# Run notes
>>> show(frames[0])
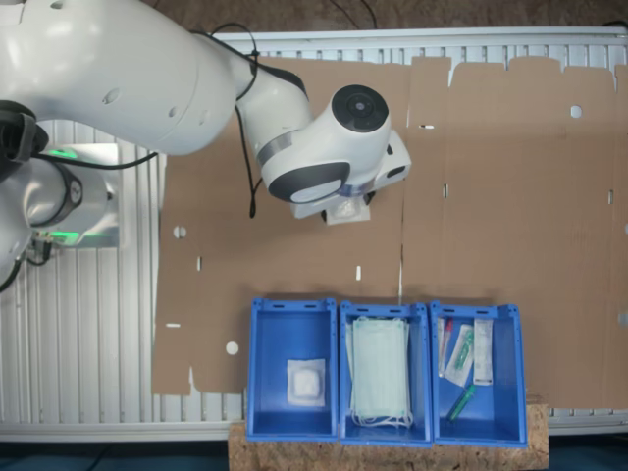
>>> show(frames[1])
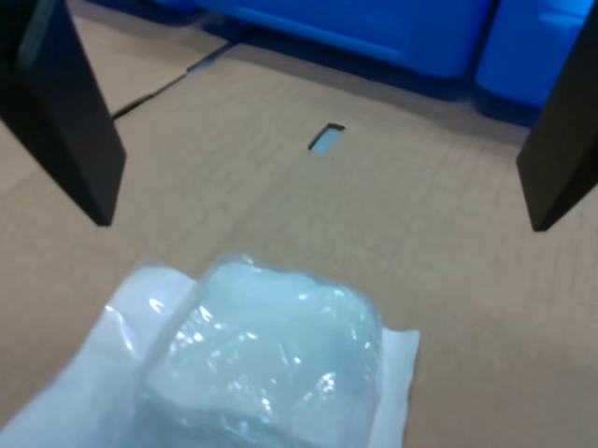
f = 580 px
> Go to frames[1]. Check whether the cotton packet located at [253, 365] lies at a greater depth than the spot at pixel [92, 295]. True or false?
false
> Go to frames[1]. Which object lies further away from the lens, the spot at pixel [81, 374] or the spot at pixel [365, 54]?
the spot at pixel [365, 54]
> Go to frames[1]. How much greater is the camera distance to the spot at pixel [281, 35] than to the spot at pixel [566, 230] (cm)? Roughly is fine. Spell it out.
eleven centimetres
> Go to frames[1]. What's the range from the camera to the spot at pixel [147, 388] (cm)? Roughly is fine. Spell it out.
twelve centimetres
